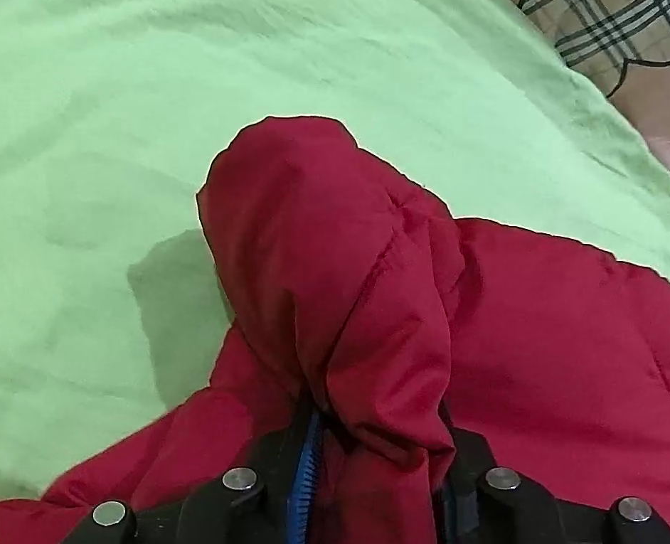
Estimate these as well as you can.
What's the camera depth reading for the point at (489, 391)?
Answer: about 14.2 cm
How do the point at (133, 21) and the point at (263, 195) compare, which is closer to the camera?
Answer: the point at (263, 195)
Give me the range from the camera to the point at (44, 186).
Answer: about 12.8 cm
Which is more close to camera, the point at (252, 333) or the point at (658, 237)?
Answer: the point at (252, 333)
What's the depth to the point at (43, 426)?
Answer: about 10.7 cm
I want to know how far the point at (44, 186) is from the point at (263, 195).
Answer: about 8.8 cm
